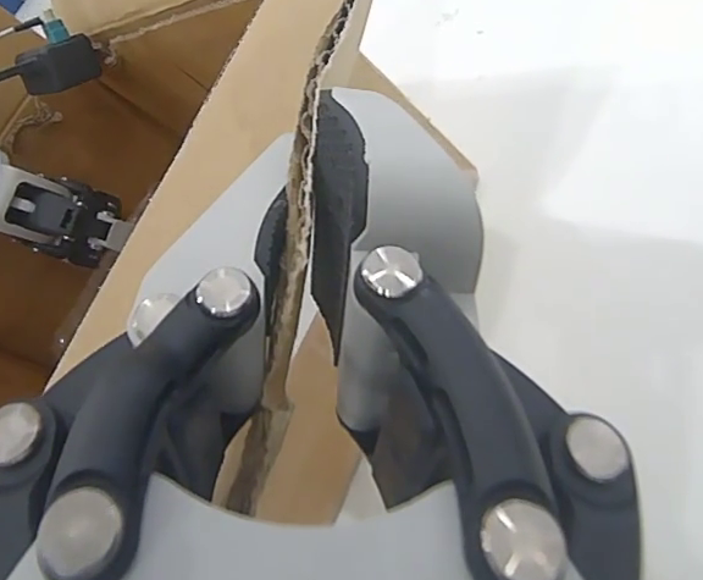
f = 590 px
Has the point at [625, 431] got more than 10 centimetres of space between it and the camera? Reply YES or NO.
YES.

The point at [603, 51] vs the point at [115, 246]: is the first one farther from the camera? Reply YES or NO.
NO.

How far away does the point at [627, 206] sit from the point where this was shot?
Approximately 26.4 centimetres.

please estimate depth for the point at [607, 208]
Approximately 26.9 centimetres.

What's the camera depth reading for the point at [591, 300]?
Approximately 26.1 centimetres.

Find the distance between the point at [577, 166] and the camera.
Approximately 28.5 centimetres.

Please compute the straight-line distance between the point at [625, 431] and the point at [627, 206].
Approximately 9.3 centimetres.

